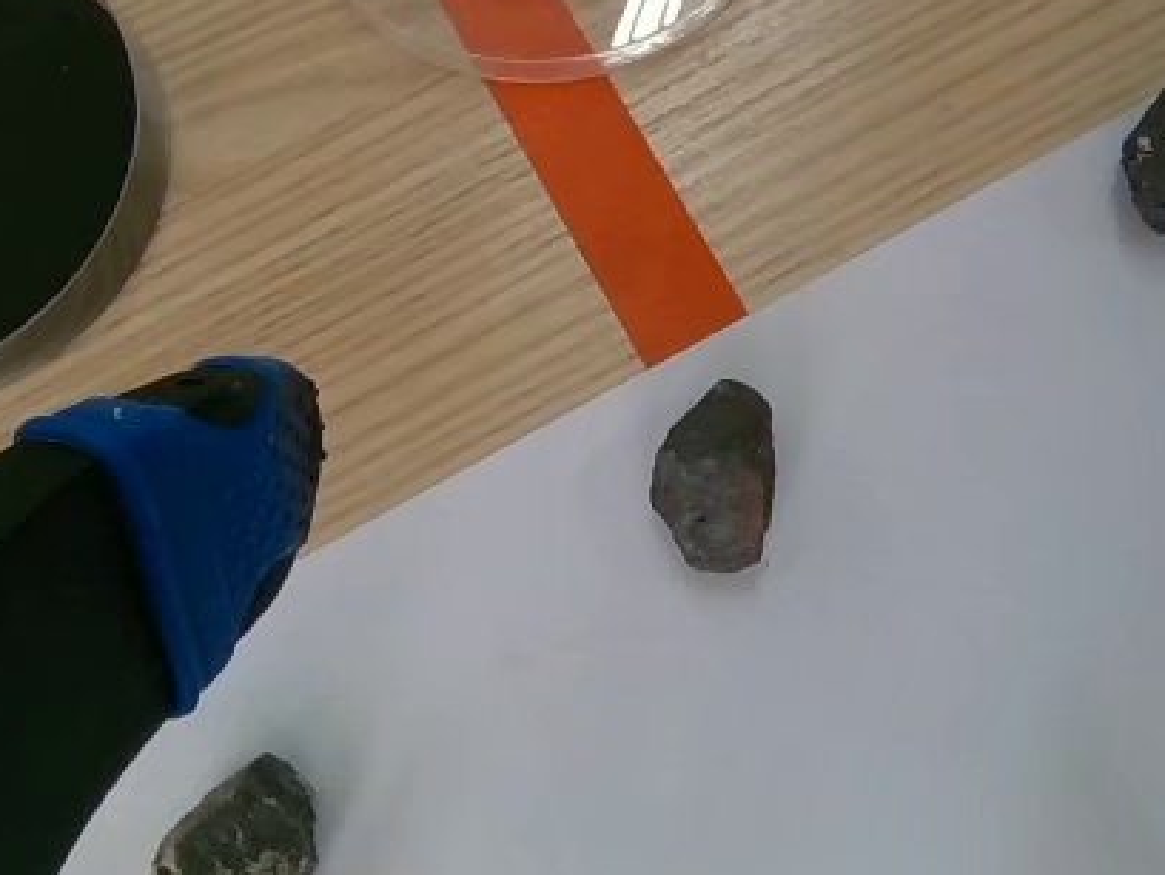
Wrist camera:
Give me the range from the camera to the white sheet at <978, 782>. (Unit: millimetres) 177 mm
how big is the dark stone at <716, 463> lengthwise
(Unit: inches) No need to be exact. 1 in
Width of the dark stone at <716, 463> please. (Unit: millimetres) 18 mm
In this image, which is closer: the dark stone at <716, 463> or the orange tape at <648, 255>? The dark stone
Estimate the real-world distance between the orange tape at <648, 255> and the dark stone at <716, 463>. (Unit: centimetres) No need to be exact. 5 cm
